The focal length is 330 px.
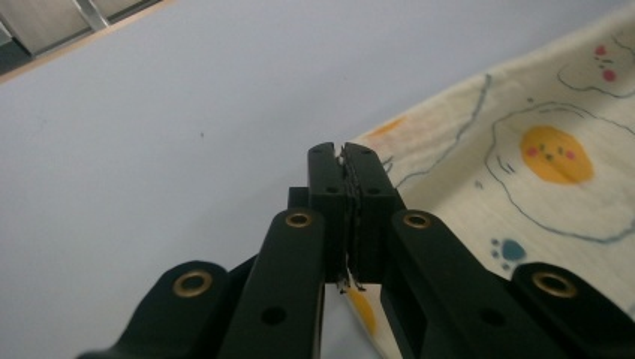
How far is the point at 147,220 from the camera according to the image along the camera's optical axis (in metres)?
0.162

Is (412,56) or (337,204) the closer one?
(337,204)

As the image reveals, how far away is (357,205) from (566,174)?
13.3 centimetres

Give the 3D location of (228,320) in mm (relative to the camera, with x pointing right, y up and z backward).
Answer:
(-17, -27, -61)

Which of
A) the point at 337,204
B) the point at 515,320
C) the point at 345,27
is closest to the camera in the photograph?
the point at 515,320

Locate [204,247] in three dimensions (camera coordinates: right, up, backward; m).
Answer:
(-0.053, -0.033, -0.153)

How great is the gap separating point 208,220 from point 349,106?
0.334ft

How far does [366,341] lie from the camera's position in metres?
0.130

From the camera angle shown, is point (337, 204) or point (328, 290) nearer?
point (337, 204)

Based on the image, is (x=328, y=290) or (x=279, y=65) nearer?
(x=328, y=290)

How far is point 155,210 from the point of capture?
0.539ft

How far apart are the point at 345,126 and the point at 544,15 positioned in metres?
0.171

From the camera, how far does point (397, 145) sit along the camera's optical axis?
0.164 metres

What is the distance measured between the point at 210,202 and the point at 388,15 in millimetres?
180

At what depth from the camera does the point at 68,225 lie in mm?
162

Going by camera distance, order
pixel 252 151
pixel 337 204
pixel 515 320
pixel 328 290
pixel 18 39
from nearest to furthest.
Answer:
1. pixel 515 320
2. pixel 337 204
3. pixel 328 290
4. pixel 252 151
5. pixel 18 39

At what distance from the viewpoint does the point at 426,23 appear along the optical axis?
227mm

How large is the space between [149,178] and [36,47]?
1.476m

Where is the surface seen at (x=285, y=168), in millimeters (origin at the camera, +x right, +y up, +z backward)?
(-16, 6, -173)

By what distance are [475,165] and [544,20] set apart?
144 mm

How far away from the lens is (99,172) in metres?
0.177

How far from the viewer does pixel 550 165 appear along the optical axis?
0.161 metres

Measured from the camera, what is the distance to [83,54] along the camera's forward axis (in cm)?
22.4
